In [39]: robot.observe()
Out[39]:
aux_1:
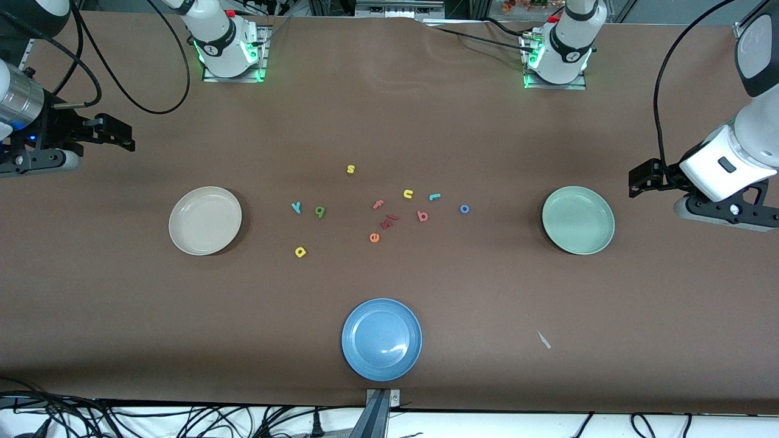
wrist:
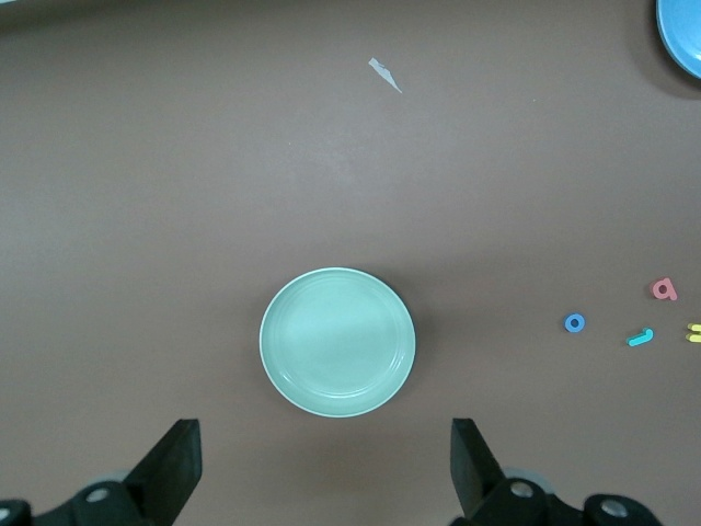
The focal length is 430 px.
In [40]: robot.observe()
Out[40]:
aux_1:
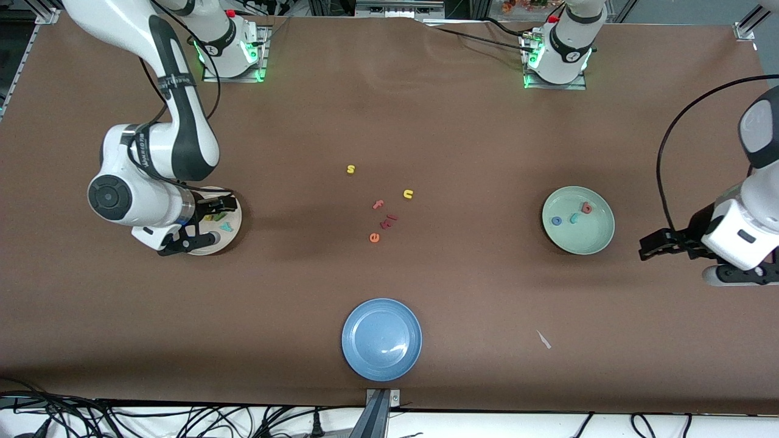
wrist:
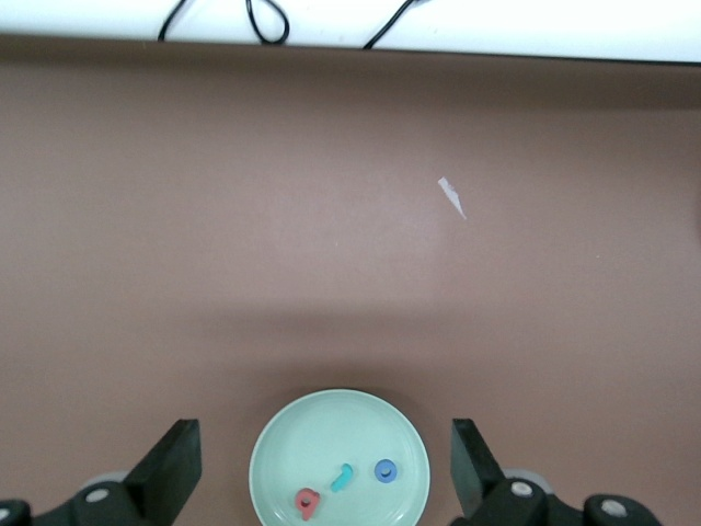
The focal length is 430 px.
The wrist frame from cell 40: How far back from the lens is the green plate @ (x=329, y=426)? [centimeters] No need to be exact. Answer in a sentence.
It's roughly 48 cm from the lens.
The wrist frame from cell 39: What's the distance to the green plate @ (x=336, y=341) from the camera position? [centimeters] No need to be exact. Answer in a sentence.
Its depth is about 56 cm.
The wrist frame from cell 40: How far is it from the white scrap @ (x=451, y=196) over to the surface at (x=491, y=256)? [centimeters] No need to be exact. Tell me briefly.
Around 8 cm.
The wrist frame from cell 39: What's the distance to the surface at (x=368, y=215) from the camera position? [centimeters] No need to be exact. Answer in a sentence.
Its depth is about 54 cm.
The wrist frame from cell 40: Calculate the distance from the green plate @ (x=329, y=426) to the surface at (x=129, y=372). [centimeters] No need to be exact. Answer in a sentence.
It's about 24 cm.
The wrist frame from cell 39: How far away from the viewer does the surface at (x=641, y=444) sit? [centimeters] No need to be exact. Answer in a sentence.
It's 57 cm away.
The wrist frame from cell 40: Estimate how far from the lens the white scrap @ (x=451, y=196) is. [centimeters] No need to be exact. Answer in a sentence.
It's 48 cm away.
